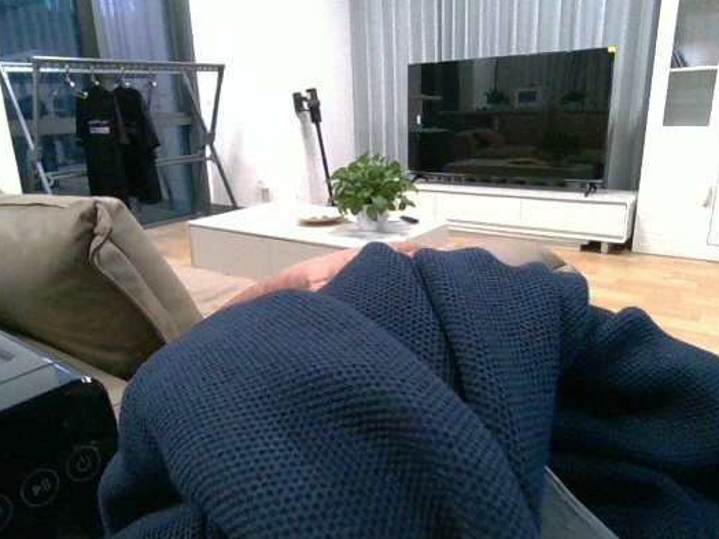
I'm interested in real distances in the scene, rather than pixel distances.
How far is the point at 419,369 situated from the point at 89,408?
0.28 m

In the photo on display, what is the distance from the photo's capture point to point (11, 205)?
725 mm

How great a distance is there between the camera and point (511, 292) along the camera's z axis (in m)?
0.08

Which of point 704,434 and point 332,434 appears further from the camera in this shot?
point 704,434

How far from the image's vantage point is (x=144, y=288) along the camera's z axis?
678 millimetres

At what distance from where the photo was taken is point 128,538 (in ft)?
0.28

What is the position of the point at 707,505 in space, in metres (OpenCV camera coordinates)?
(0.058, 0.039, 0.092)

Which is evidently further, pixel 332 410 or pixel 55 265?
pixel 55 265

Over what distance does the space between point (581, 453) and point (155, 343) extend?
0.69 metres

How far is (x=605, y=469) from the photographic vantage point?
9.4cm

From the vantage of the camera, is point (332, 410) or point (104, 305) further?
point (104, 305)

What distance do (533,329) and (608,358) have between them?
0.073ft

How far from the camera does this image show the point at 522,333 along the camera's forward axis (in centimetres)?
7.8

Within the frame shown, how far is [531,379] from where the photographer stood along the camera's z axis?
0.243 feet

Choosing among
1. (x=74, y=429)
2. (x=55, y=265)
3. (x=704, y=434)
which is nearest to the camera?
(x=704, y=434)

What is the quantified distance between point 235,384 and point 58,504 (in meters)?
0.27

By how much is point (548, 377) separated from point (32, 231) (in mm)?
729

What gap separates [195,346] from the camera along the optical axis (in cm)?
7.4

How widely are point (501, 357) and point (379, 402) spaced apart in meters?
0.02

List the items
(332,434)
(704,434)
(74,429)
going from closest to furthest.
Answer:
(332,434) → (704,434) → (74,429)

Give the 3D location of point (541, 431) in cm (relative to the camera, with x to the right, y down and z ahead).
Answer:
(2.3, 2.1, 7.0)

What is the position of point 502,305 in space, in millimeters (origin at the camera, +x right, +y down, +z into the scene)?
(21, 5, 81)

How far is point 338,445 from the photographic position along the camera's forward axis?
6.0cm
